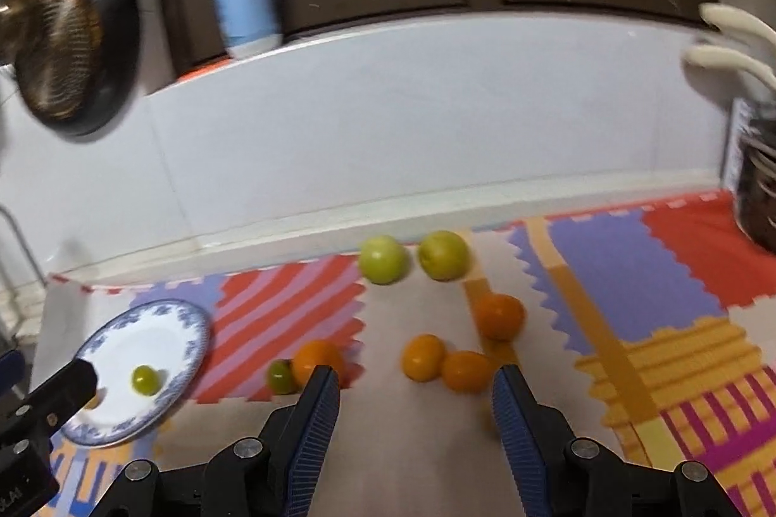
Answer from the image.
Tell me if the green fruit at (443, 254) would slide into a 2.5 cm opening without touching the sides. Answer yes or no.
no
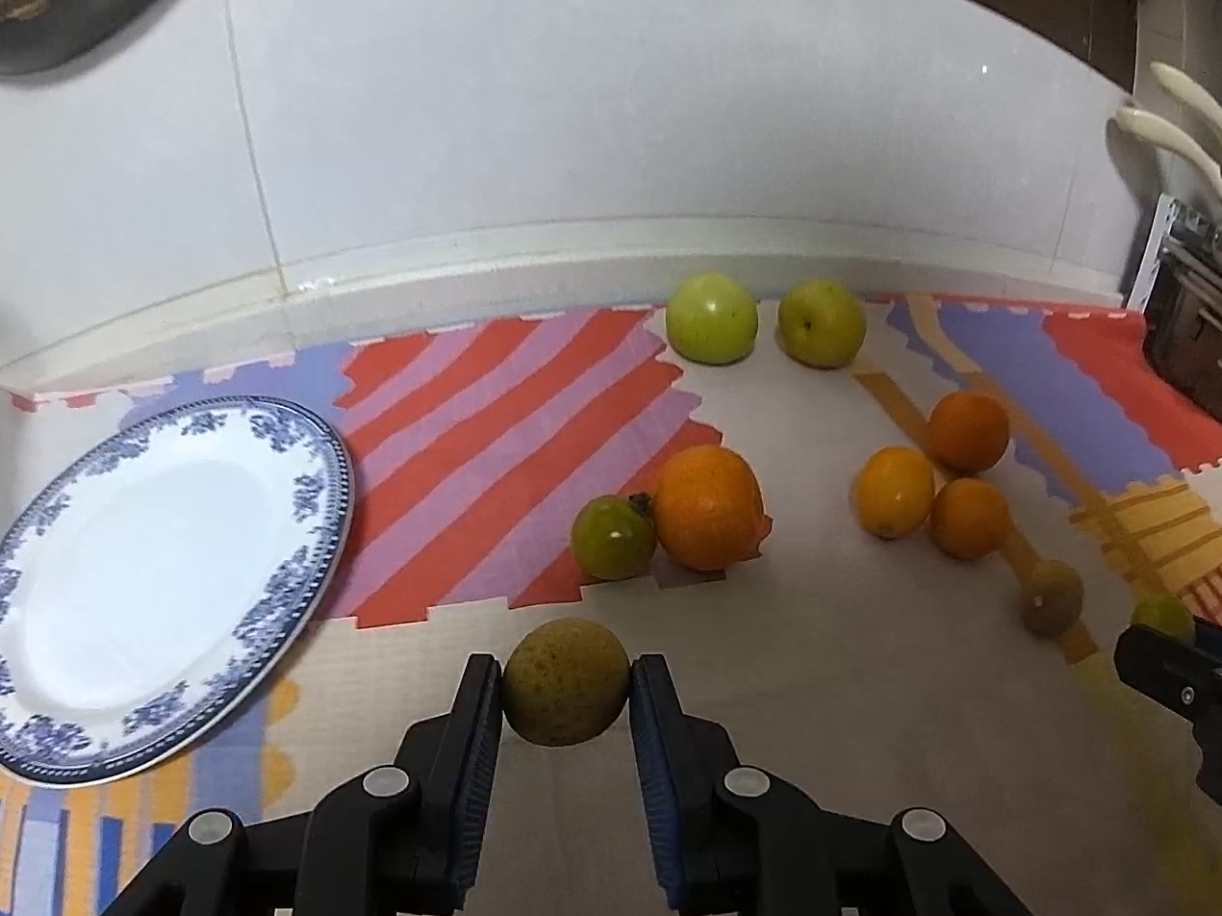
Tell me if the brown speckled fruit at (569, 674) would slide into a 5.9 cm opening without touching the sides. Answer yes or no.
yes
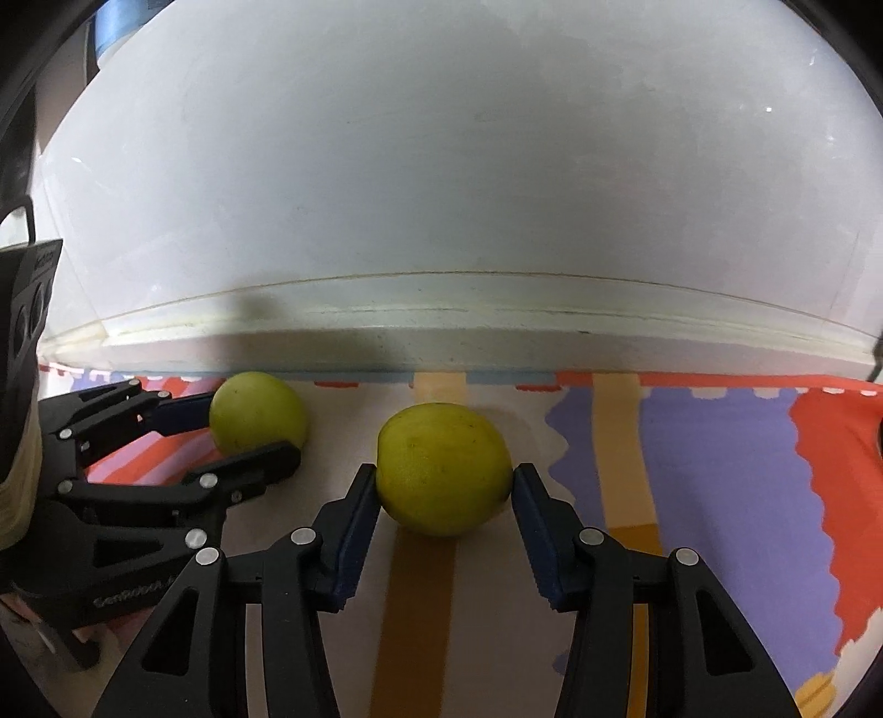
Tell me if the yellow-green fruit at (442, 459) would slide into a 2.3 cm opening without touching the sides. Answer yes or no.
no
